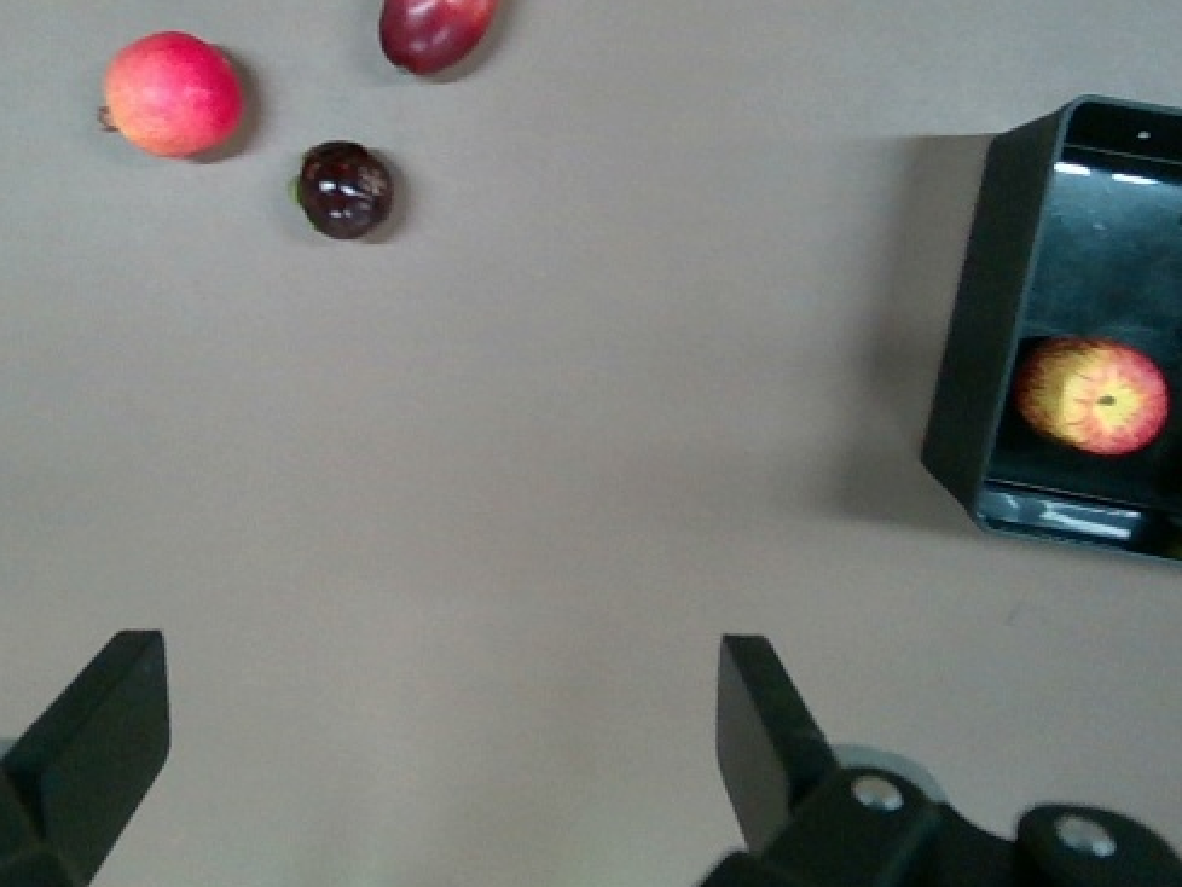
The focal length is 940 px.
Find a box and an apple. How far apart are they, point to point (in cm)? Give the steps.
Box: at (972, 346), depth ≈ 55.9 cm
Apple: at (1093, 397), depth ≈ 53.7 cm
Difference in the image plane ≈ 6.6 cm
Depth difference = 55.9 − 53.7 = 2.2 cm
Straight-line distance = √(difference in the image plane² + depth difference²) = √(6.6² + 2.2²) = 7.0 cm
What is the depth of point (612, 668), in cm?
64.4
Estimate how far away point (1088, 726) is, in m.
0.63
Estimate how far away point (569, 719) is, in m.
0.65
